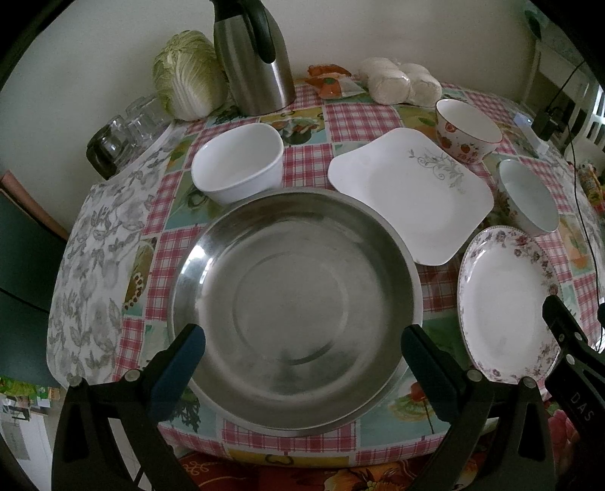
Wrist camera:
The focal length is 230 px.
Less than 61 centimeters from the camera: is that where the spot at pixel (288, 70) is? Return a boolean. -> True
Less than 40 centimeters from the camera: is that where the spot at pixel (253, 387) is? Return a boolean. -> True
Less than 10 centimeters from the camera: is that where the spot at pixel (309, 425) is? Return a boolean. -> False
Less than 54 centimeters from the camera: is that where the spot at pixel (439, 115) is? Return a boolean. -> True
